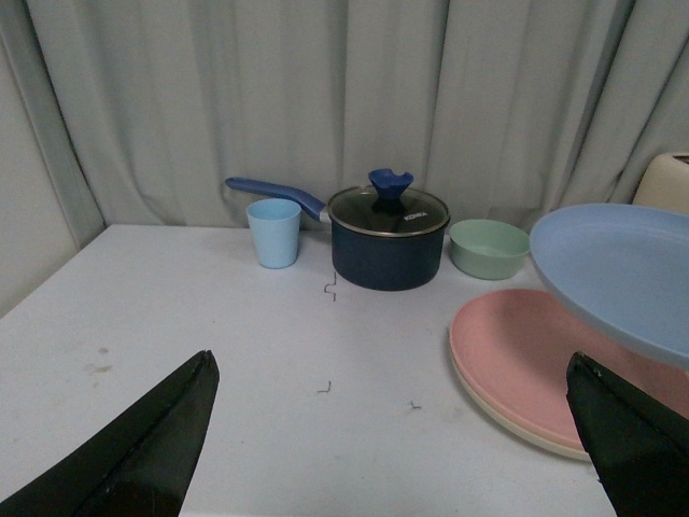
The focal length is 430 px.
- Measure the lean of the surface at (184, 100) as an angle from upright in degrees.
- 5 degrees.
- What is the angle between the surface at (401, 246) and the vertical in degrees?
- 7 degrees.
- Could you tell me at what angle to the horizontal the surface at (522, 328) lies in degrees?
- 9 degrees.
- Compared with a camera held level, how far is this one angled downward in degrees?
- 30 degrees.
